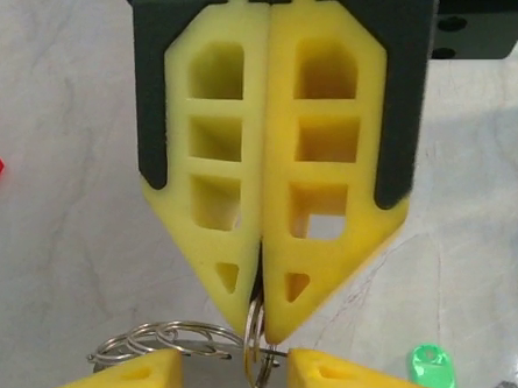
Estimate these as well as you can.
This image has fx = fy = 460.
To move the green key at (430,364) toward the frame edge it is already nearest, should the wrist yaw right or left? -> left
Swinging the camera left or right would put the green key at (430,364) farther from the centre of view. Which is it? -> left
